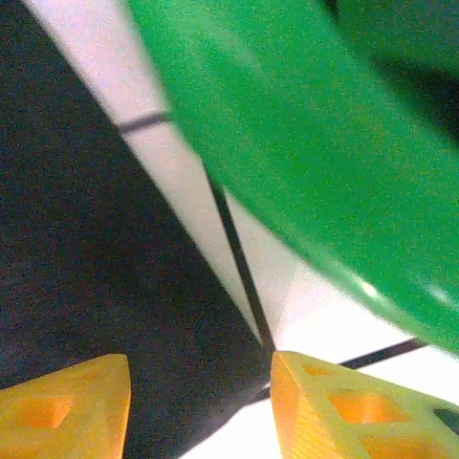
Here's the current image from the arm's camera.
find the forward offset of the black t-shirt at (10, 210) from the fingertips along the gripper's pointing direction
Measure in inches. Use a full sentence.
The axial distance from the jaws to the black t-shirt at (10, 210) is 1.9 inches.

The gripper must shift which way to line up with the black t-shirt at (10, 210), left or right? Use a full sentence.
From the hand's current position, the black t-shirt at (10, 210) is to the left.

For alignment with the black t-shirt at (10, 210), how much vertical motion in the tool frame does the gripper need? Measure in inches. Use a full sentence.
From the hand camera's perspective, the black t-shirt at (10, 210) is offset from the gripper centerline by 0.9 inches up.

